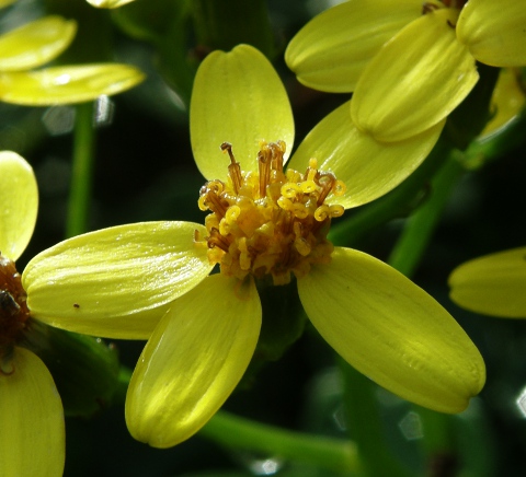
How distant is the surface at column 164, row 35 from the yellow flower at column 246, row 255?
2 centimetres

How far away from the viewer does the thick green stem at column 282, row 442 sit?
8 centimetres

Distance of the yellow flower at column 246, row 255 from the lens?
6 centimetres

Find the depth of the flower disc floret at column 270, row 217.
7 centimetres

